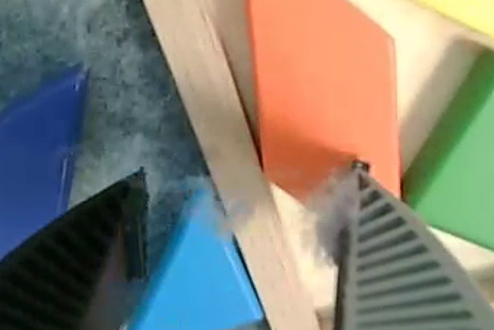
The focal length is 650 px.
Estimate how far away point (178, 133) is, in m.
0.134
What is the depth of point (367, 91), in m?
0.118
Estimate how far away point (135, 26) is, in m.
0.126
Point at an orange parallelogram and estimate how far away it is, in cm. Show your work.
Location: (321, 54)
Edges: (254, 65), (393, 51)
Span in pixels = sqrt((393 - 254)^2 + (65 - 51)^2) = 140 px
Actual span: about 2.5 cm
Distance from the camera = focal length * actual span / span in pixels = 650 * 2.5 / 140 = 11.6 cm
